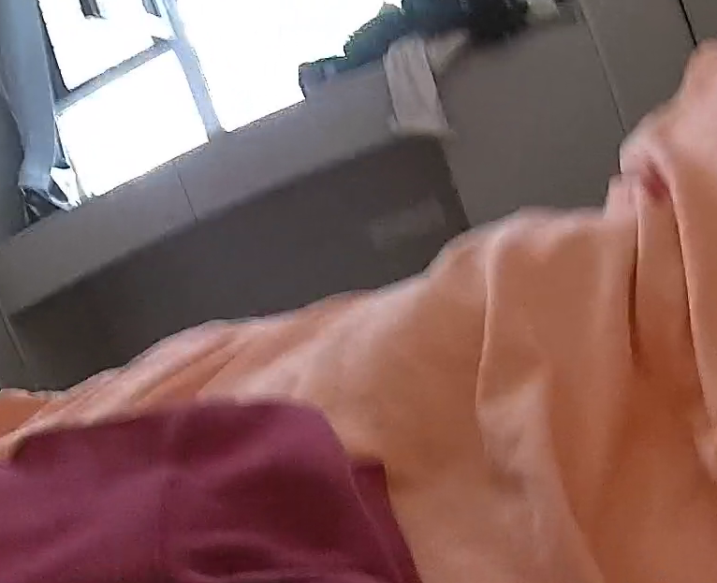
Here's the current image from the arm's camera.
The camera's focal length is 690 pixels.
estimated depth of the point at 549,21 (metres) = 1.66
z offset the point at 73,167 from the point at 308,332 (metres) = 1.72
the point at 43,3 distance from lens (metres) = 2.38
